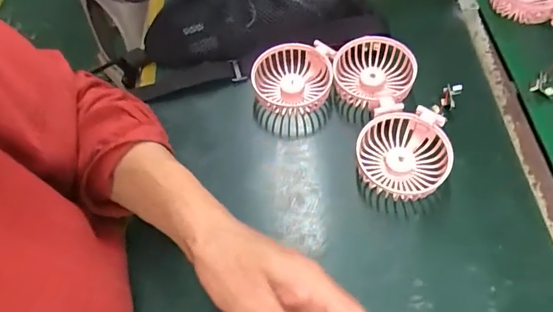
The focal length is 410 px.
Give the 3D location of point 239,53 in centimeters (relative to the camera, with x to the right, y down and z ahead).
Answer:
(-4.6, -12.6, 50.2)

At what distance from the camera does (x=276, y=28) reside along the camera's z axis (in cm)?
48.7

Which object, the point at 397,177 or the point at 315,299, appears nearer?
the point at 315,299

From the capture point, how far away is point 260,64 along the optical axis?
47.3 cm

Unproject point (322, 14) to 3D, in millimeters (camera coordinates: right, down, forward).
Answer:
(54, -166, 475)

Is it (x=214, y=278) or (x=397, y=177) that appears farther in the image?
(x=397, y=177)

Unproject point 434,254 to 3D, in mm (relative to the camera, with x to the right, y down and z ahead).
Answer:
(146, 91, 377)

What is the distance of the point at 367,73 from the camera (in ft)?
1.513

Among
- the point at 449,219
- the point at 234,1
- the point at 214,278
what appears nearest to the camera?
the point at 214,278

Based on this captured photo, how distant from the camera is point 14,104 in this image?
0.896ft

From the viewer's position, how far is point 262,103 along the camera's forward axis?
0.455 m

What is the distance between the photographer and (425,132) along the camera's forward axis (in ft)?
1.356

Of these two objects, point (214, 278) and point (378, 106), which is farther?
point (378, 106)

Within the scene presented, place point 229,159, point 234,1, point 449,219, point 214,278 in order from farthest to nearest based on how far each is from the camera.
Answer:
point 234,1 → point 229,159 → point 449,219 → point 214,278

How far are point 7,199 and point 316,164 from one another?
28.2 centimetres

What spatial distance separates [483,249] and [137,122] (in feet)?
1.070

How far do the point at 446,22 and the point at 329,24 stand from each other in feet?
0.472

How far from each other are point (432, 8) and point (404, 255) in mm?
322

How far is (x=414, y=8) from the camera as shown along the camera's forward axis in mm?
525

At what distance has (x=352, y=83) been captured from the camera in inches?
18.28

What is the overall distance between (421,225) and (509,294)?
90mm

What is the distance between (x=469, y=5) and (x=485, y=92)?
16.0 cm

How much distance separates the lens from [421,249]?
0.381 m
